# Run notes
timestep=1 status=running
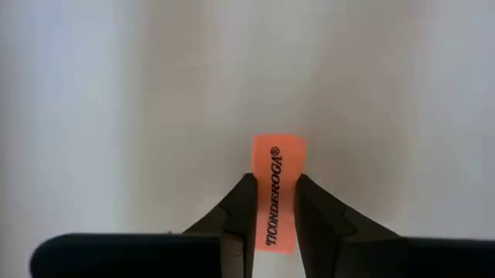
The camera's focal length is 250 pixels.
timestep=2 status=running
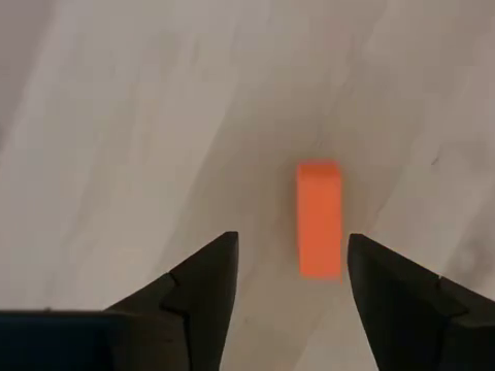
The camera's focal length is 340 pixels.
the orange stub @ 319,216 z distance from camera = 16.4 centimetres.
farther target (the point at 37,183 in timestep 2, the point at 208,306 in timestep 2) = The point at 37,183 in timestep 2.
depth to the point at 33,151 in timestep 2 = 17.1 centimetres.
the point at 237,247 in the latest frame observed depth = 9.7 centimetres.
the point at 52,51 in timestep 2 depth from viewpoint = 16.5 centimetres.
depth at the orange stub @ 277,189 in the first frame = 9.8 centimetres.
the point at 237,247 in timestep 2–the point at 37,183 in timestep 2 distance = 13.0 centimetres.
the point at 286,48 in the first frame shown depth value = 12.0 centimetres.
